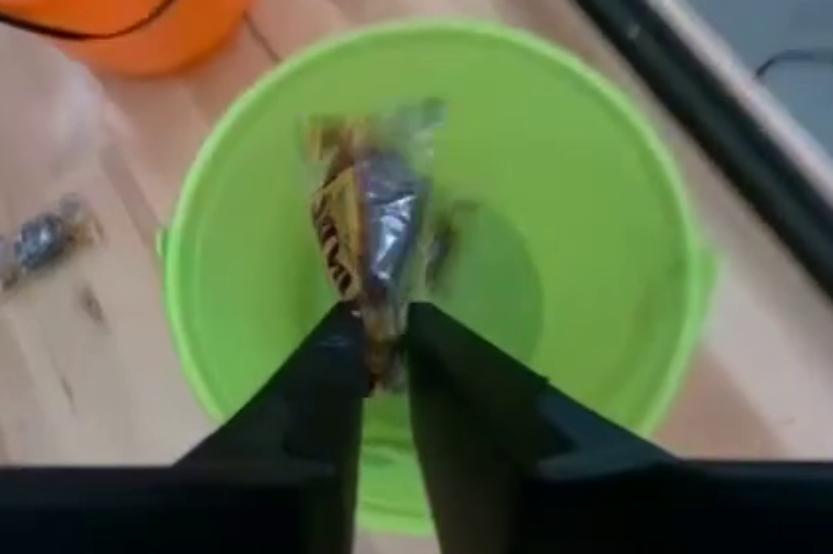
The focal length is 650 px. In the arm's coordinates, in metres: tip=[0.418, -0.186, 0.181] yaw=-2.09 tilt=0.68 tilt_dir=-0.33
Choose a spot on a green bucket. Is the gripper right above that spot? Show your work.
Green bucket: pixel (537, 274)
Spot straight below the gripper: (421, 398)
Offset right in the picture ≈ 0.052 m
Offset up in the picture ≈ 0.052 m
Picture right, in the arm's axes = (cos(yaw), sin(yaw)) = (cos(-2.09), sin(-2.09)) = (-0.496, -0.868)
Picture up, in the arm's axes = (-sin(yaw), cos(yaw)) = (0.868, -0.496)
Move = offset right × picture right + offset up × picture up = 0.052 × (-0.496, -0.868) + 0.052 × (0.868, -0.496) = (0.019, -0.071) m
Goal = tip + move = (0.418, -0.186) + (0.019, -0.071) = (0.437, -0.257) m
Length of the move = √(0.019² + (-0.071)²) = 0.073 m
Lined up (within 0.02 m)? 0.073 ≥ 0.02, so no
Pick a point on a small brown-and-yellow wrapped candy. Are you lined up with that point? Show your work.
Small brown-and-yellow wrapped candy: pixel (369, 218)
Spot straight below the gripper: (421, 398)
Offset right in the picture ≈ -0.004 m
Offset up in the picture ≈ 0.019 m
Picture right, in the arm's axes = (cos(yaw), sin(yaw)) = (cos(-2.09), sin(-2.09)) = (-0.496, -0.868)
Picture up, in the arm's axes = (-sin(yaw), cos(yaw)) = (0.868, -0.496)
Move = offset right × picture right + offset up × picture up = -0.004 × (-0.496, -0.868) + 0.019 × (0.868, -0.496) = (0.018, -0.006) m
Goal = tip + move = (0.418, -0.186) + (0.018, -0.006) = (0.436, -0.192) m
Length of the move = √(0.018² + (-0.006)²) = 0.019 m
Lined up (within 0.02 m)? 0.019 < 0.02, so yes
